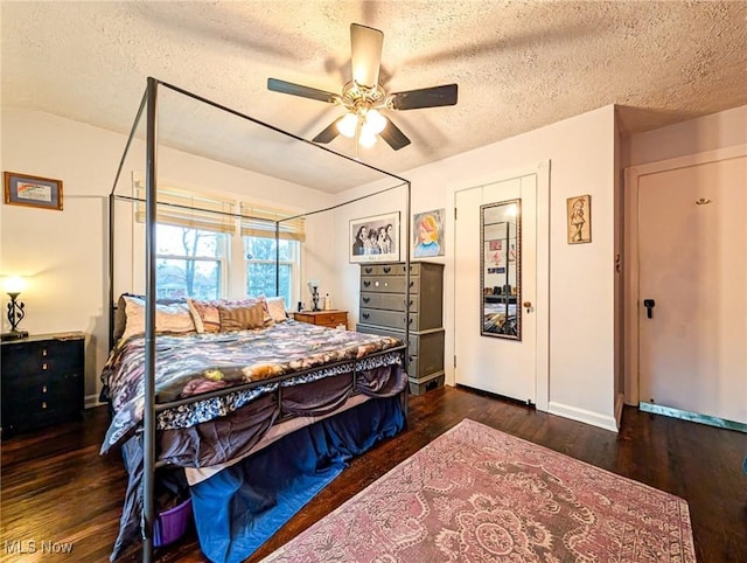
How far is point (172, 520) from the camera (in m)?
1.44
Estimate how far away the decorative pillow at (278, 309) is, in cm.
370.7
